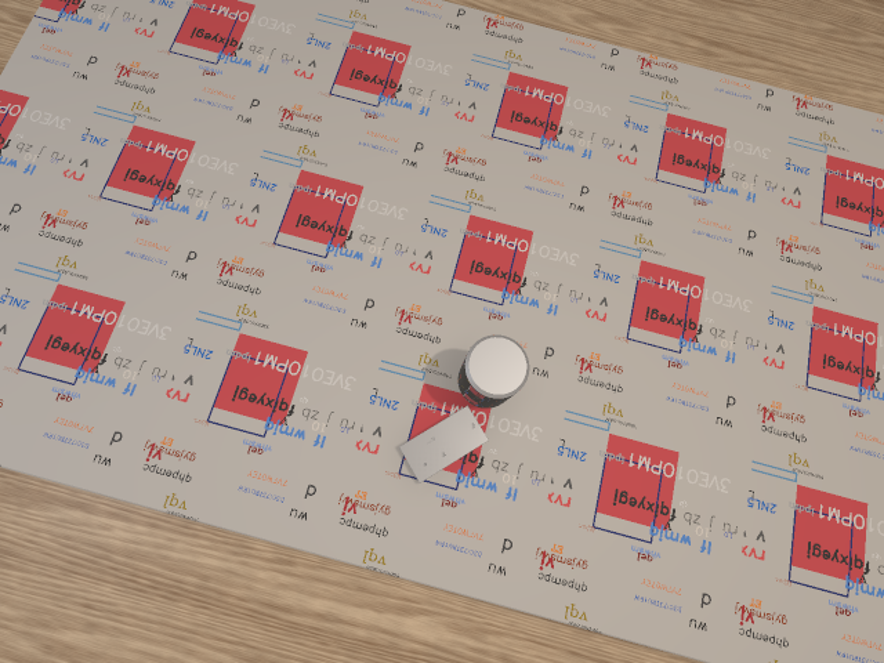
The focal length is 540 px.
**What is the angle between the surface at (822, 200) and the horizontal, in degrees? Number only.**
0

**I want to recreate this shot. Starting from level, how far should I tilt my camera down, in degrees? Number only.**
75

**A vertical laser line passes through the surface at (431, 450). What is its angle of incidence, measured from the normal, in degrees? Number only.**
1

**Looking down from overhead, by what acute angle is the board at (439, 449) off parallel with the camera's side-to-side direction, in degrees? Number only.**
31

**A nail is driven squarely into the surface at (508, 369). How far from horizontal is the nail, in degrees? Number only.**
90

